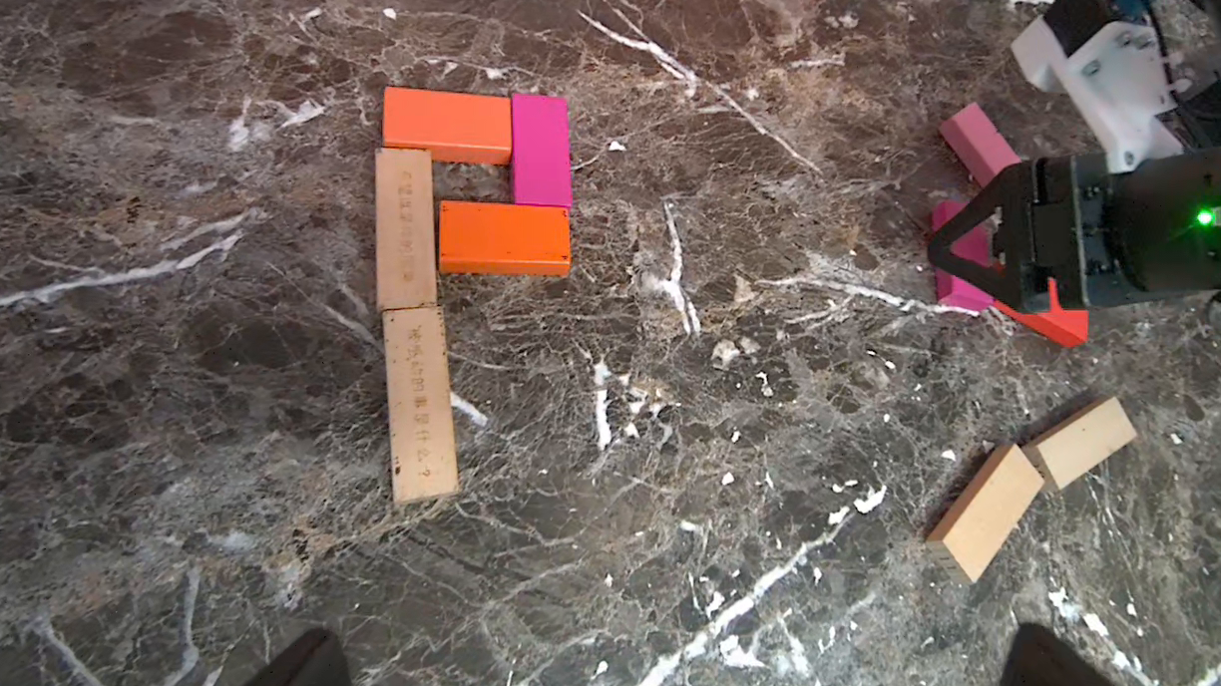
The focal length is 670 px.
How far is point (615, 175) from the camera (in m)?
0.366
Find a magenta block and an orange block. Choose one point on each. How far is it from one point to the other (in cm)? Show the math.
Magenta block: pixel (543, 156), depth ≈ 33.9 cm
Orange block: pixel (457, 127), depth ≈ 33.0 cm
Difference in the image plane ≈ 4.2 cm
Depth difference = 33.9 − 33.0 = 0.9 cm
Straight-line distance = √(difference in the image plane² + depth difference²) = √(4.2² + 0.9²) = 4.3 cm
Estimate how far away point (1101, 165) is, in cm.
31.0
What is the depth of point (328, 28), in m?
0.343
